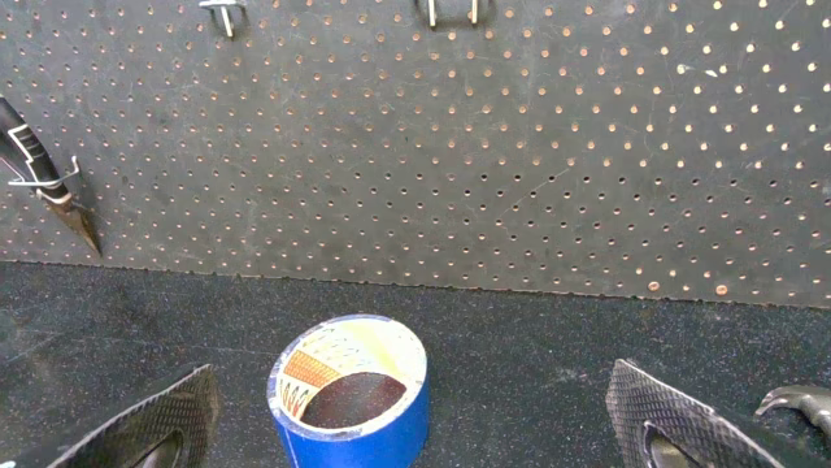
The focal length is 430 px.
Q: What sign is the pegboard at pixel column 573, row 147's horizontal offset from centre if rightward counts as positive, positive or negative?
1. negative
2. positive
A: 2. positive
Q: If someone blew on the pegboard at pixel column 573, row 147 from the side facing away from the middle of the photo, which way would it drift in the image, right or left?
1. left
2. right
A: 1. left
